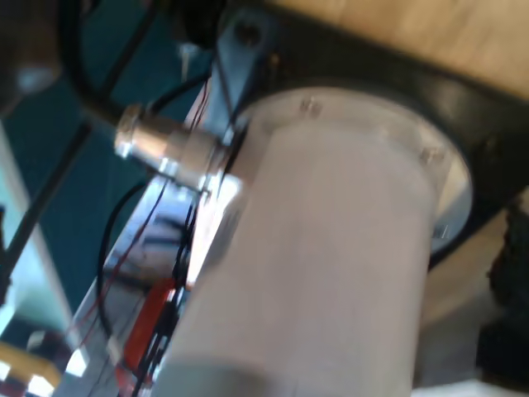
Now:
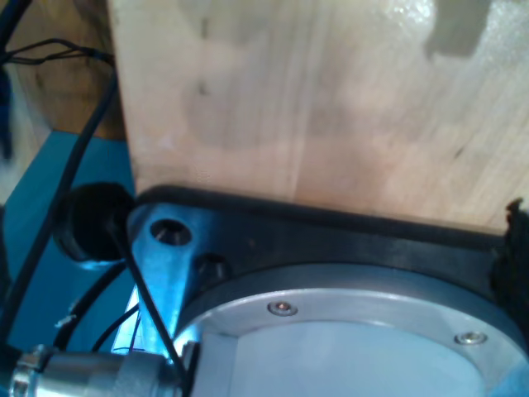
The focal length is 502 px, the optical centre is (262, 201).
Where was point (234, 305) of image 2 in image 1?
[278, 97]
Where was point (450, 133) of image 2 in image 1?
out of view
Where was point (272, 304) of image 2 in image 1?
[303, 102]
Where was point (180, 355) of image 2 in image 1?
[232, 135]
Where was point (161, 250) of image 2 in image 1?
[237, 47]
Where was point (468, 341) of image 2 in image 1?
[432, 155]
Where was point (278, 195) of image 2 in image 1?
[327, 17]
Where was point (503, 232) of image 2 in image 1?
[475, 74]
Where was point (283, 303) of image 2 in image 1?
[311, 103]
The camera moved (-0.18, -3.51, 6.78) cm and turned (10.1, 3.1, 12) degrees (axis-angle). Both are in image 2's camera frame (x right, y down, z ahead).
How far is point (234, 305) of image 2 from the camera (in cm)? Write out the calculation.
Same point in image 1: (278, 97)
Lens distortion: small
With the camera's turn undone = (278, 97) rotated by (-10.1, -3.1, -12) degrees = (239, 188)
Disparity in y = 188 - 305 = -117 px
Pixels from centre = 188 - 201 = -13 px
Depth = (focal length · move down - pixels from centre · move ahead) / disparity = (502 · (-3.51) - (-13) · 6.78) / (-117) = (-1762.02 - (-88.14)) / (-117) = -1673.88 / (-117) = 14.3 cm
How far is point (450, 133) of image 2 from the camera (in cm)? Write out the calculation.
Same point in image 1: out of view, so can't triangulate
Depth ≈ 11.0 cm
